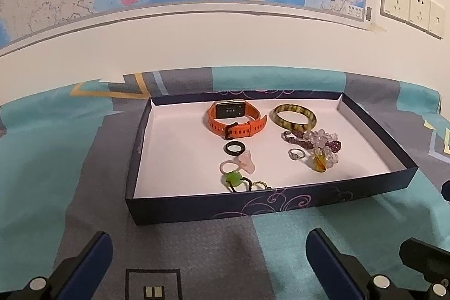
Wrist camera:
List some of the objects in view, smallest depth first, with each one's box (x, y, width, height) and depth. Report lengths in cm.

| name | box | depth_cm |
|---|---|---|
| green stone hair tie | [224, 170, 29, 22] | 21.7 |
| purple beaded bracelet | [281, 131, 60, 22] | 28.1 |
| green bangle bracelet | [270, 104, 47, 28] | 29.8 |
| orange smartwatch | [207, 100, 60, 40] | 30.8 |

